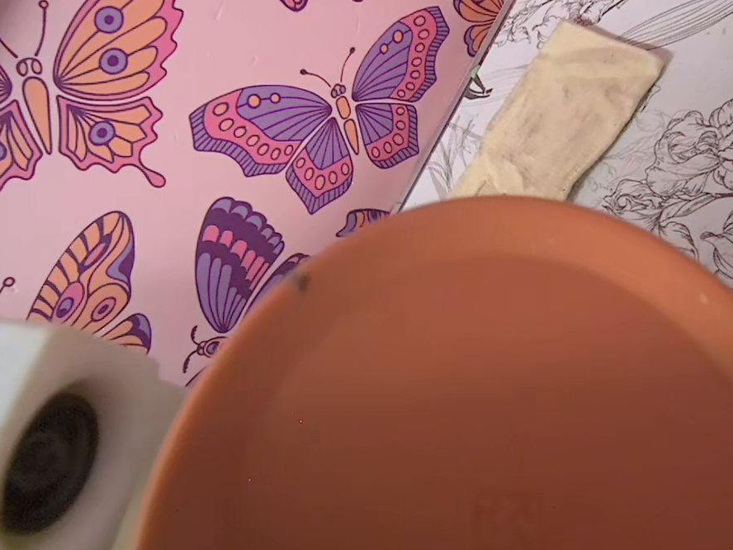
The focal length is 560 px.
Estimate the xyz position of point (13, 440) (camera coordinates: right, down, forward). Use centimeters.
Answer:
(-4.1, 1.8, 8.3)

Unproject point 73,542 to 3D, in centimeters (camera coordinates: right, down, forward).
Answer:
(-4.0, 3.5, 9.6)

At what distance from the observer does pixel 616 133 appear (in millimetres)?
402

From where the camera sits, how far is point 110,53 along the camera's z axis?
0.533 m

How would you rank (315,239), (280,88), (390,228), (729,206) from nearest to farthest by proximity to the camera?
(390,228)
(729,206)
(280,88)
(315,239)

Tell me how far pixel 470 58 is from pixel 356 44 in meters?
0.150

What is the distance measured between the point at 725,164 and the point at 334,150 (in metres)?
0.423

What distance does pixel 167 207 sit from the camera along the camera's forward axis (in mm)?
607

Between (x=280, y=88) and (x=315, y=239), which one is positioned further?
(x=315, y=239)

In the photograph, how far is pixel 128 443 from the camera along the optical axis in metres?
0.103

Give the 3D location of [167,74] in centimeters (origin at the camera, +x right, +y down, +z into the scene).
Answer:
(-17.5, -17.5, 55.5)

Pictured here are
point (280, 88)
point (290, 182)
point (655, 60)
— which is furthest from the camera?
point (290, 182)

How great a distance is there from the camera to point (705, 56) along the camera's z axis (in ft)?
1.178

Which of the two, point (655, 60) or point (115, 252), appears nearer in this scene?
point (655, 60)

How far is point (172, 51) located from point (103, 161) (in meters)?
0.112

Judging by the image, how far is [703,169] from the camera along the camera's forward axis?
0.339 meters

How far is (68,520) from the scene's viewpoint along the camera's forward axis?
96 millimetres

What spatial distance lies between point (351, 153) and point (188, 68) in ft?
0.594

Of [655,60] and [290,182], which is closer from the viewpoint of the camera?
[655,60]

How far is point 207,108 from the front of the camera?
58.0 centimetres

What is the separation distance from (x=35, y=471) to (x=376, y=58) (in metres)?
0.587

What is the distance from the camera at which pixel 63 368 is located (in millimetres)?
88

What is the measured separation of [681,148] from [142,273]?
0.520 m
